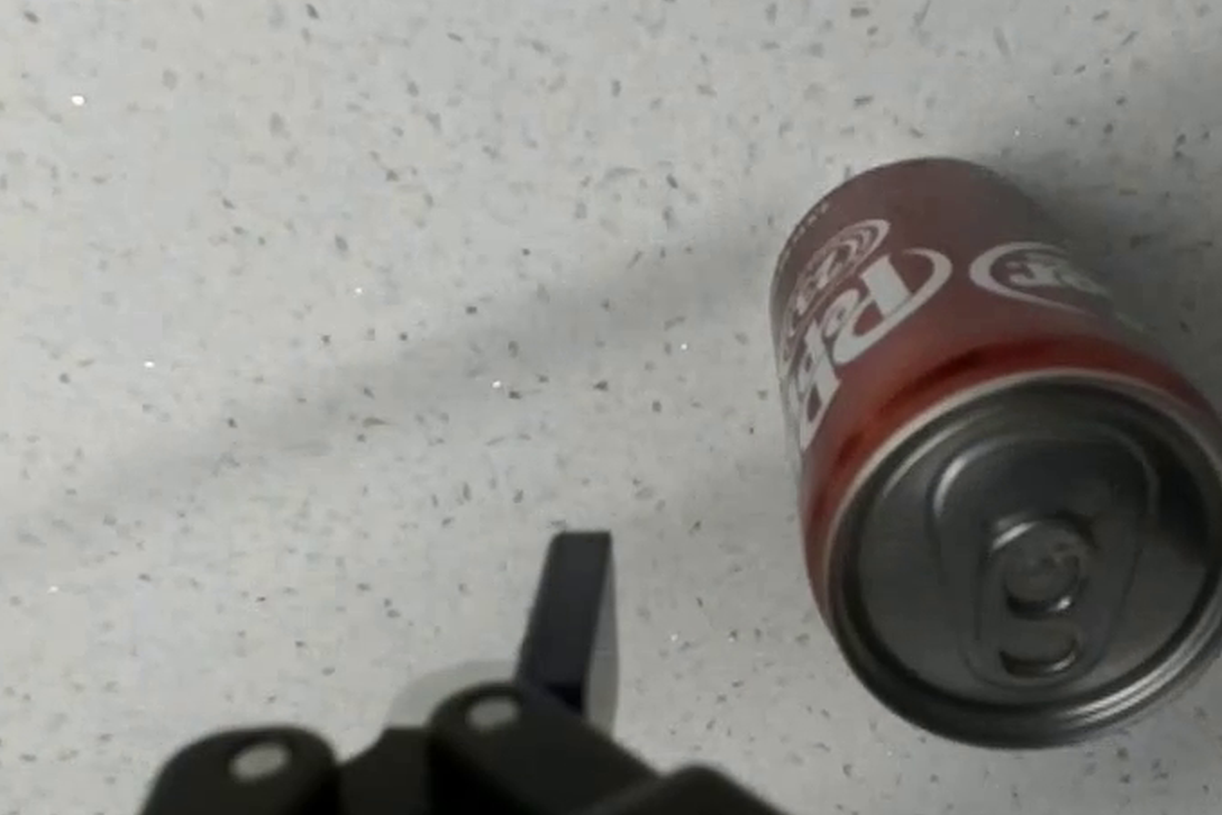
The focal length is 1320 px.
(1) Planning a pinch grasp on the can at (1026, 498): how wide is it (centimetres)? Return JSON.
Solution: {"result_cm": 5.3}
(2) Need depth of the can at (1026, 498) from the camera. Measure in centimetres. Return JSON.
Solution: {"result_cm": 15.9}
